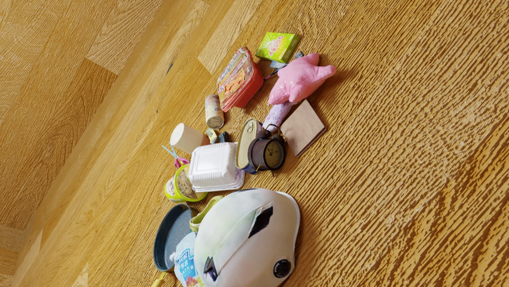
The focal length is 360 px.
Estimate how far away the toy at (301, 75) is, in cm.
89.7
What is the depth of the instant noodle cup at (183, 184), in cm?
109.8
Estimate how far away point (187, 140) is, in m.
1.155
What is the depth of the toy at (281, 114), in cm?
92.7
